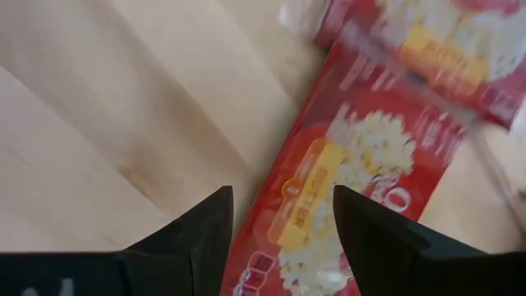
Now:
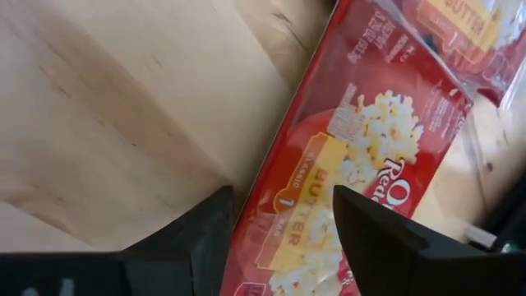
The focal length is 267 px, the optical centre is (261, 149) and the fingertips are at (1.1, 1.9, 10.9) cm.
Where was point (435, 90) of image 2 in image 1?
[423, 114]
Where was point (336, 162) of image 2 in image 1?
[335, 164]
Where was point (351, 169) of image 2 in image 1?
[348, 172]
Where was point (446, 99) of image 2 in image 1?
[437, 122]
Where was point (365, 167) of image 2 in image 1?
[360, 171]
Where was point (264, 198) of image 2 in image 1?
[274, 184]
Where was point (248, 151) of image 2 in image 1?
[267, 151]
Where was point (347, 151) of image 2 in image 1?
[343, 156]
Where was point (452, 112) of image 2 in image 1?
[445, 133]
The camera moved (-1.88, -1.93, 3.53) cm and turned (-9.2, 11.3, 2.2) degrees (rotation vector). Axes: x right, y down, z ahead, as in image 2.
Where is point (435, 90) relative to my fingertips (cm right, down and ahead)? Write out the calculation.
Match in image 1: (423, 114)
Lens distortion: small
Without the rotation = (423, 114) rotated by (9.2, -11.3, -2.2) degrees = (360, 69)
Parallax in x = 360 − 435 = -75 px
Pixels from centre = 360 − 261 = 99 px
Depth = (focal length × move right − pixels from centre × move ahead) ÷ parallax = (267 × (-1.88) − 99 × 3.53) ÷ (-75) = (-501.96 − 349.47) ÷ (-75) = -851.43 ÷ (-75) = 11.4 cm
Right of the camera = (x − centre x) × depth ÷ focal length = (435 − 261) × 11.4 ÷ 267 = 7.4 cm
Down from the camera = (y − centre y) × depth ÷ focal length = (90 − 149) × 11.4 ÷ 267 = -2.5 cm
Offset = (right, down, depth) − fingertips = (7.4, -2.5, 11.4) − (1.1, 1.9, 10.9) = (6.3, -4.4, 0.5) cm
If I closed now, would that point be between the fingertips? no
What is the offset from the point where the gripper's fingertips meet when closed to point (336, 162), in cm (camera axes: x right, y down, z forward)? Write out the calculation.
Match in image 1: (335, 164)
Lens distortion: small
Without the rotation = (335, 164) rotated by (9.2, -11.3, -2.2) degrees = (280, 119)
Parallax in x = 280 − 336 = -56 px
Pixels from centre = 280 − 261 = 19 px
Depth = (focal length × move right − pixels from centre × move ahead) ÷ parallax = (267 × (-1.88) − 19 × 3.53) ÷ (-56) = (-501.96 − 67.07) ÷ (-56) = -569.03 ÷ (-56) = 10.2 cm
Right of the camera = (x − centre x) × depth ÷ focal length = (336 − 261) × 10.2 ÷ 267 = 2.9 cm
Down from the camera = (y − centre y) × depth ÷ focal length = (162 − 149) × 10.2 ÷ 267 = 0.5 cm
Offset = (right, down, depth) − fingertips = (2.9, 0.5, 10.2) − (1.1, 1.9, 10.9) = (1.8, -1.4, -0.7) cm
If I closed now, would that point be between the fingertips? maybe
